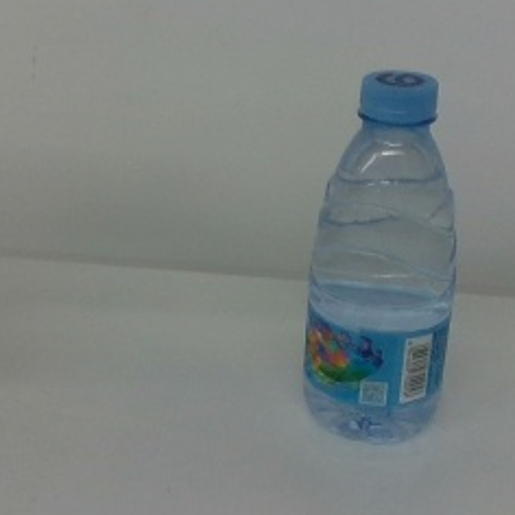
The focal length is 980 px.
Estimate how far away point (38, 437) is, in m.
0.46
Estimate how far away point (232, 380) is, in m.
0.52
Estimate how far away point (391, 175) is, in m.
0.43
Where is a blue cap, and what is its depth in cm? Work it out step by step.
Location: (396, 92)
Edge pixels: (361, 98), (437, 98)
Size in pixels = 437 − 361 = 76 px
Actual size ≈ 3.3 cm
Distance from the camera = focal length × actual size / size in pixels = 980 × 3.3 / 76 = 42.6 cm
